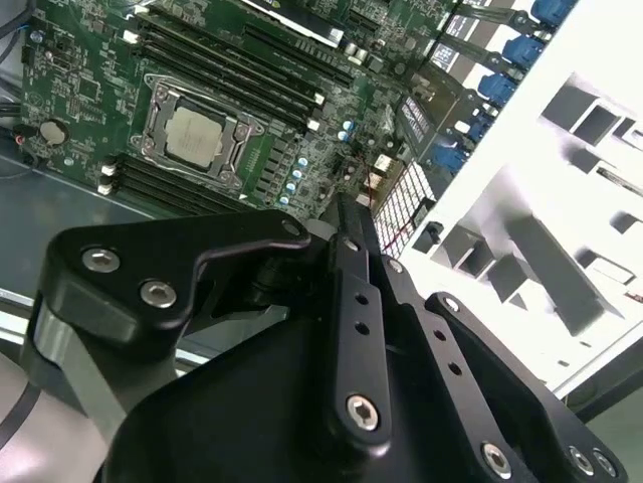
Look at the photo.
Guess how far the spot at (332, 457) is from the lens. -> 61 mm.
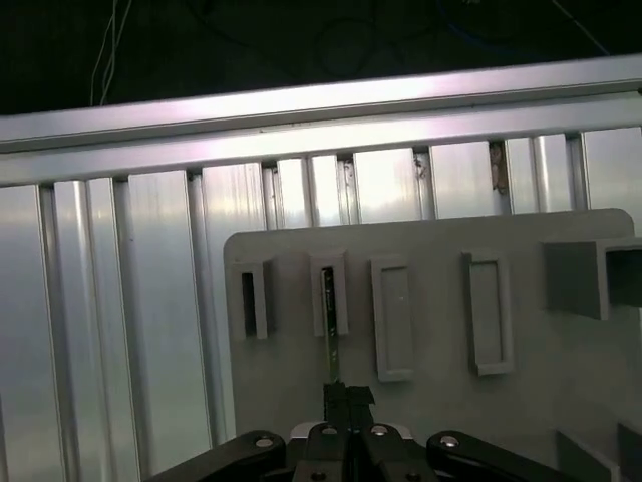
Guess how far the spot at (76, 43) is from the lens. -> 1060 mm.
